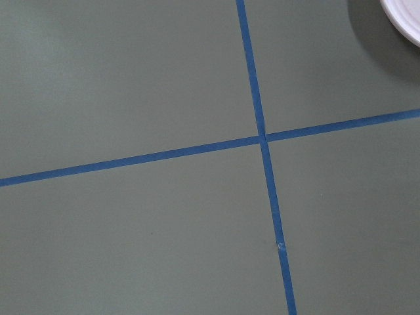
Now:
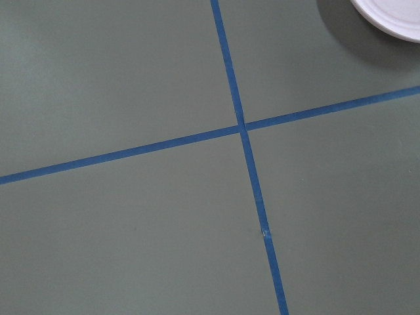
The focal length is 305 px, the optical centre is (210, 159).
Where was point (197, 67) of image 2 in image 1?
[220, 74]
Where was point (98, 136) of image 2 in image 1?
[118, 139]
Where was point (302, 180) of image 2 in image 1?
[320, 194]
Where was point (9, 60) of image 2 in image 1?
[31, 58]
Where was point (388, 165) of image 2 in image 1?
[410, 184]
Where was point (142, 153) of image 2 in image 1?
[161, 159]
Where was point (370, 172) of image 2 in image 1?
[391, 190]
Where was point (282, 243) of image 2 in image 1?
[296, 256]
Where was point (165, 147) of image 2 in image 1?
[184, 155]
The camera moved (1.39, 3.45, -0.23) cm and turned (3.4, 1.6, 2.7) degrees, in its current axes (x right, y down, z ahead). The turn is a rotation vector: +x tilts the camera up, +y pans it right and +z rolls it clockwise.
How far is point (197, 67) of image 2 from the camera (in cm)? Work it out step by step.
Match in image 1: (220, 74)
Lens distortion: small
Without the rotation = (220, 74) rotated by (-3.4, -1.6, -2.7) degrees = (208, 93)
Disparity in y = 93 - 67 = 26 px
Pixels from centre = 93 - 159 = -66 px
Depth = (focal length * move down - pixels from centre * move ahead) / disparity = (305 * 3.45 - (-66) * (-0.23)) / 26 = (1052.25 - 15.18) / 26 = 1037.07 / 26 = 39.9 cm
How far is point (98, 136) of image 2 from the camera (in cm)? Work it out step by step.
Match in image 1: (118, 139)
Lens distortion: small
Without the rotation = (118, 139) rotated by (-3.4, -1.6, -2.7) degrees = (108, 162)
Disparity in y = 162 - 136 = 26 px
Pixels from centre = 162 - 159 = 3 px
Depth = (focal length * move down - pixels from centre * move ahead) / disparity = (305 * 3.45 - 3 * (-0.23)) / 26 = (1052.25 - (-0.69)) / 26 = 1052.94 / 26 = 40.5 cm
